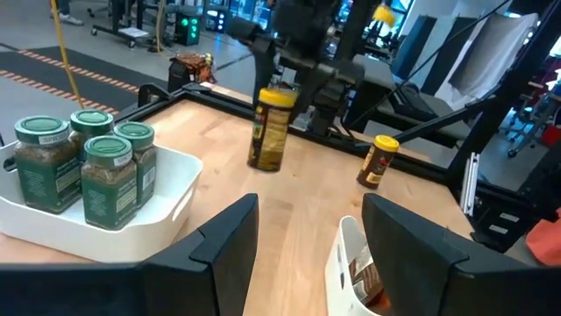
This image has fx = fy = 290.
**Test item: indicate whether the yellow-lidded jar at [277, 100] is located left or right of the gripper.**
Left

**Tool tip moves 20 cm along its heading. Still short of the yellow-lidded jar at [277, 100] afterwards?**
Yes

